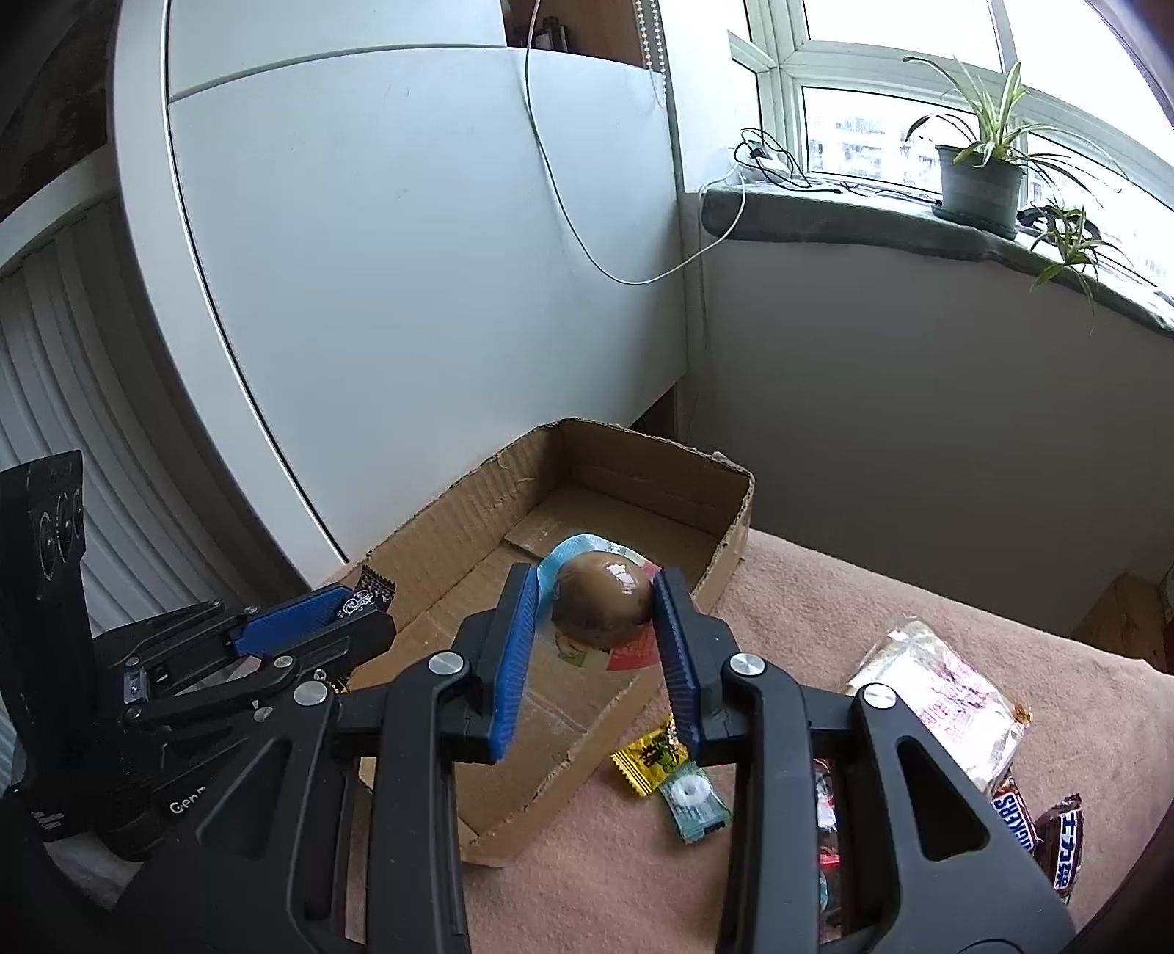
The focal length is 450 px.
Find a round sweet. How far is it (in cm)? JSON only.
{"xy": [601, 604], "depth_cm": 10.7}
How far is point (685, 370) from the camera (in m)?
0.786
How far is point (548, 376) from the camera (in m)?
0.500
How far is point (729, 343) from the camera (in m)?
0.700
